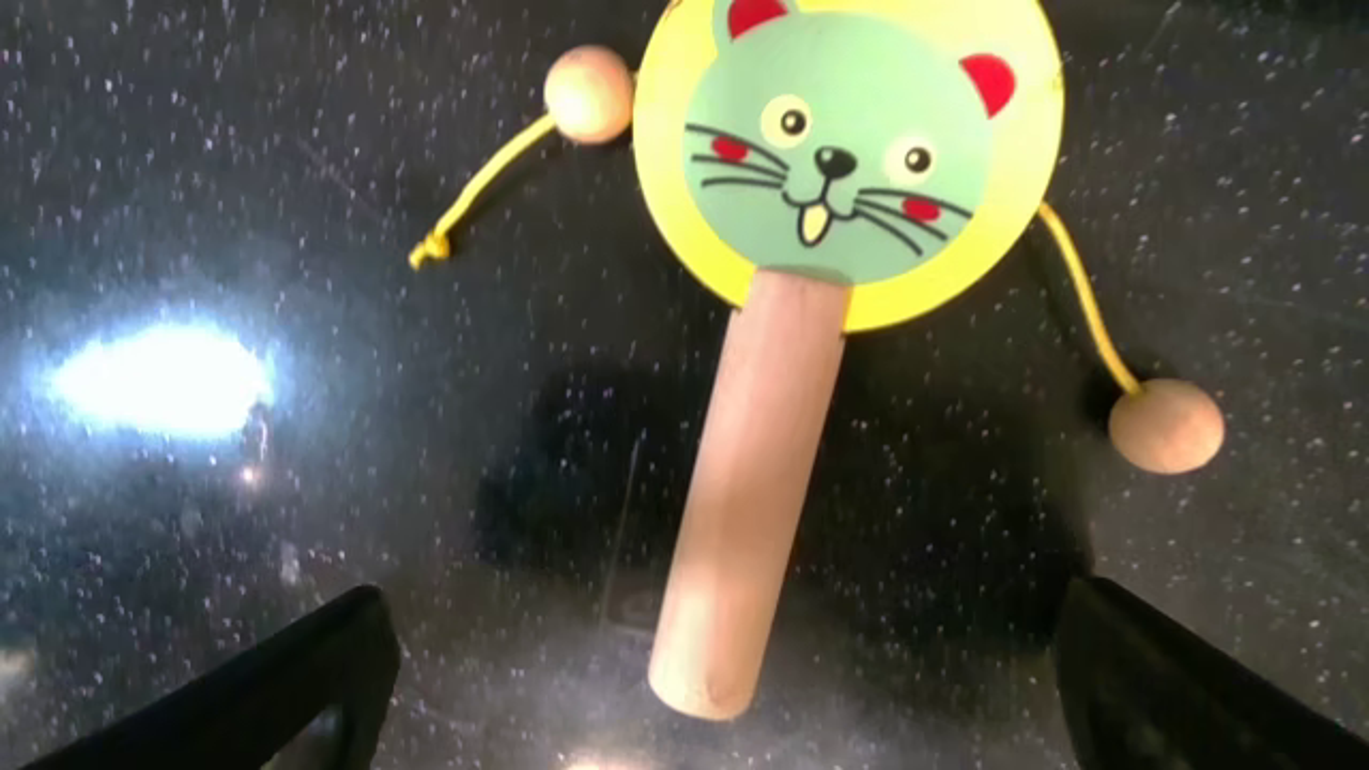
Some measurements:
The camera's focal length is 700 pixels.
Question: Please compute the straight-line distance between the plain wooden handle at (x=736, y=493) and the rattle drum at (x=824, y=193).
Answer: about 3.7cm

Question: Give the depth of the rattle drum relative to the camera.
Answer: about 8.1cm

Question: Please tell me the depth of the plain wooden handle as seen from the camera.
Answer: about 8.5cm

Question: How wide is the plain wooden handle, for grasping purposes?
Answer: about 1.4cm

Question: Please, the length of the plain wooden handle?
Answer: about 5.7cm

